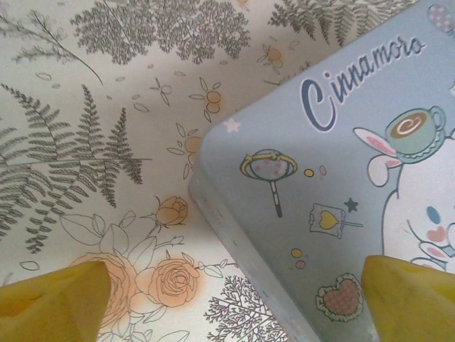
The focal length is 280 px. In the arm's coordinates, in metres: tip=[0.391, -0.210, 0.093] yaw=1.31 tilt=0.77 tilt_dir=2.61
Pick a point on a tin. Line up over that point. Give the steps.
Tin: pixel (341, 200)
Where the gripper would land: (203, 265)
Offset right in the image: about 0.043 m
Offset up in the image: about 0.025 m
Image right, in the arm's axes = (cos(yaw), sin(yaw)) = (cos(1.31), sin(1.31)) = (0.258, 0.966)
Image up, in the arm's axes = (-sin(yaw), cos(yaw)) = (-0.966, 0.258)
Move = offset right * image right + offset up * image up = 0.043 * (0.258, 0.966) + 0.025 * (-0.966, 0.258) = (-0.013, 0.048) m
Goal = tip + move = (0.391, -0.210) + (-0.013, 0.048) = (0.378, -0.162) m
Distance to move = sqrt((-0.013)^2 + 0.048^2) = 0.050 m
Lined up before the move (within 0.02 m)? 0.050 >= 0.02, so no
